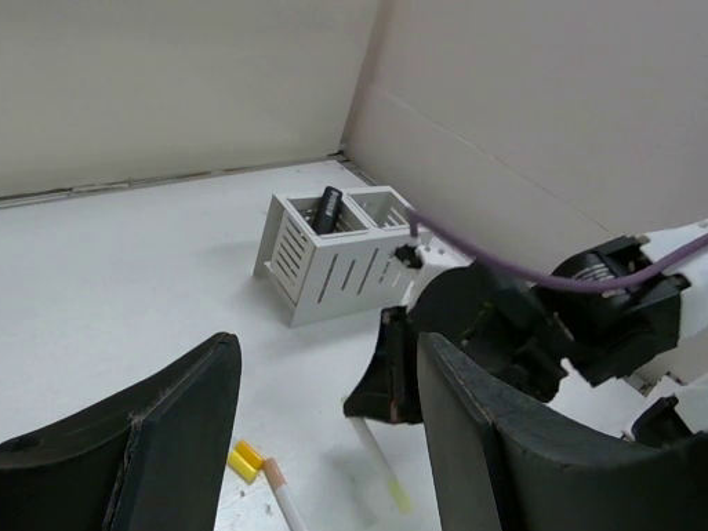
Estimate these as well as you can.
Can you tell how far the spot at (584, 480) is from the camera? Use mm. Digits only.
46
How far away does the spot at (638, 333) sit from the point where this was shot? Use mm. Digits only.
342
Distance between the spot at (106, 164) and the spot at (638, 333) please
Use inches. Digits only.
28.7
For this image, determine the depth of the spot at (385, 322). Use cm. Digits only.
44.8
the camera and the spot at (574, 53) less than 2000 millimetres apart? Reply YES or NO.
YES
